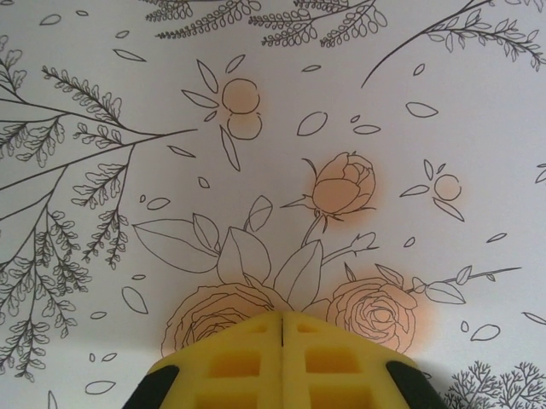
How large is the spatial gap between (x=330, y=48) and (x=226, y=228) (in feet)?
0.192

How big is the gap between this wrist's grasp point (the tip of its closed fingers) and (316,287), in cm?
1.5

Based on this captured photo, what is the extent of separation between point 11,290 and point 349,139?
106 mm

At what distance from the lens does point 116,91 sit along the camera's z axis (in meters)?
0.093

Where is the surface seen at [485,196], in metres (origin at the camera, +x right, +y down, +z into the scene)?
(0.060, -0.002, 0.094)

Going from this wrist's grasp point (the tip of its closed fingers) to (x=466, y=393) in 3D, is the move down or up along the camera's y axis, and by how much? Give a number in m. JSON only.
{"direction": "down", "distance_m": 0.021}

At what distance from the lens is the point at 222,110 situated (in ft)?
0.305

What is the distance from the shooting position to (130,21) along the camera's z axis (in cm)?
9.2

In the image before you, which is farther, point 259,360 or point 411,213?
point 411,213

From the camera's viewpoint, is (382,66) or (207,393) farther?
(382,66)

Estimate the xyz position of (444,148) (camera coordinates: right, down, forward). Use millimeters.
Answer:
(48, -16, 93)

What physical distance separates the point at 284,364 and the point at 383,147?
62mm

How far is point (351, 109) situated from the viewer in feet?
0.305

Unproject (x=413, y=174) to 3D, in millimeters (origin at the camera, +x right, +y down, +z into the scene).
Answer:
(39, -9, 94)

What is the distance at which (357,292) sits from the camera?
95 mm

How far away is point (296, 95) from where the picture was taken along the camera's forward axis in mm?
93

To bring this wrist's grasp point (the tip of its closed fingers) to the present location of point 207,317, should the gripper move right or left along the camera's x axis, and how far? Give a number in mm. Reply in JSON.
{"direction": "left", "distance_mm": 21}

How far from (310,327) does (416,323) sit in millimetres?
36

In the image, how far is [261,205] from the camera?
0.309ft

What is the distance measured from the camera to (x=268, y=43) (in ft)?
0.303

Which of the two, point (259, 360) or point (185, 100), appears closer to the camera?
point (259, 360)

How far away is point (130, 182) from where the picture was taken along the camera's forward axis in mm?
94

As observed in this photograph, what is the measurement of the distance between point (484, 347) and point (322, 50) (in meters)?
0.097

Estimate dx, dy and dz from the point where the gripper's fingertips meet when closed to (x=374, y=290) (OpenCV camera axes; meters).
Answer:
(0.027, -0.010, 0.001)
